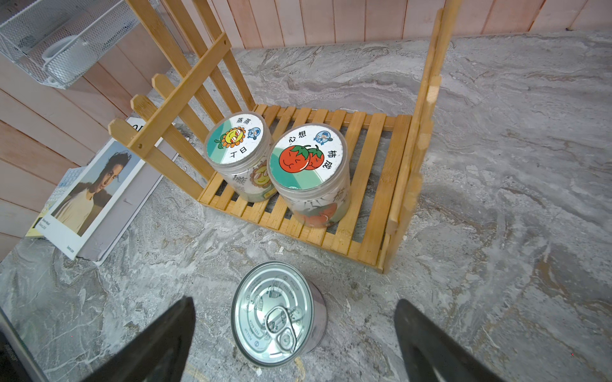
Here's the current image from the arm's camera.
the 3d offset from hand to the tomato-lid jar at 306,153 in hand frame
Report lengths in metres. Reply in plain English.
=> The TCP reaches the tomato-lid jar at 306,153 after a tool-frame translation of 0.011 metres to the right, 0.020 metres up and 0.146 metres forward.
wrist cam says up or down from the gripper axis for the sunflower-lid jar at 235,139? Reply in plain English.
=> In the wrist camera frame, the gripper points at the sunflower-lid jar at 235,139 by going up.
The sunflower-lid jar at 235,139 - right of the hand or not? True or false?
=> False
How far is the sunflower-lid jar at 235,139 beyond where the jaws currently end, along the gripper axis in metres? Reply in plain English.
=> Measured along the approach axis, the fingertips are short of the sunflower-lid jar at 235,139 by 0.191 metres.
